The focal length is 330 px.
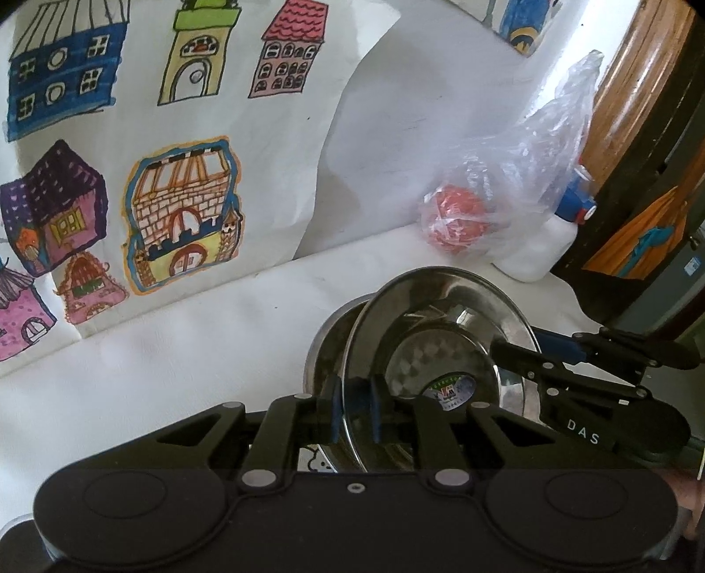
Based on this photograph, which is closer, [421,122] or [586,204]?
[421,122]

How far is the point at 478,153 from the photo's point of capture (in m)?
0.282

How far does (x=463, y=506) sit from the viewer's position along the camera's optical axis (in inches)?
1.96

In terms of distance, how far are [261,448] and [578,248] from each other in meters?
0.748

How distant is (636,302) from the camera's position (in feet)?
3.488

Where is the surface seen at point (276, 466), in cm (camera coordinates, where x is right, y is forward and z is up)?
(-1.7, 6.3, -3.5)

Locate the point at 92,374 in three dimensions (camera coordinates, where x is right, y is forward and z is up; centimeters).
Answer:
(-17.2, 16.2, -4.6)

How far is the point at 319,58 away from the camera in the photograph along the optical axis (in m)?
0.151

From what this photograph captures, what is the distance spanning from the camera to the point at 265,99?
0.509 feet

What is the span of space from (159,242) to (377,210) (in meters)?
0.207

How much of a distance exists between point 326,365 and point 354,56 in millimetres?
190

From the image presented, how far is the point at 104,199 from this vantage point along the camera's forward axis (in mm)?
129

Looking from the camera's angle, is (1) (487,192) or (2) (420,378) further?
(1) (487,192)

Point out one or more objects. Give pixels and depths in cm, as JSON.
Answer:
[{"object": "steel bowl", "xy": [328, 352], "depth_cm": 19.3}, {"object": "white desk", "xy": [198, 334], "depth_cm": 21.0}]

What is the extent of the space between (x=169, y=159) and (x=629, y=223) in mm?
867

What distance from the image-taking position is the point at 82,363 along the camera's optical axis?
0.163 m

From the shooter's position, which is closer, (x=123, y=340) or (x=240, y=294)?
(x=123, y=340)

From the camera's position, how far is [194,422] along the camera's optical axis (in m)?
0.079
